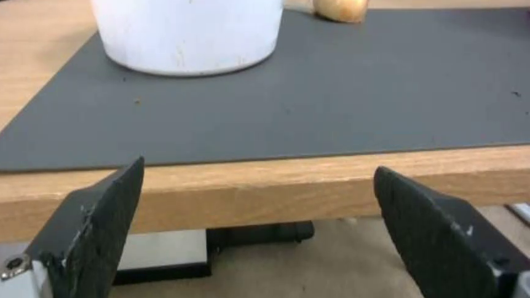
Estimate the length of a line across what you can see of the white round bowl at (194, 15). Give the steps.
Physical size ≈ 18.8 cm
Opposite edges: (94, 15), (281, 15)
Size in the image = 281 - 94 = 187 px
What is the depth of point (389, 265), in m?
1.20
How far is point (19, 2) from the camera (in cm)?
56.0
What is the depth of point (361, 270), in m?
1.18
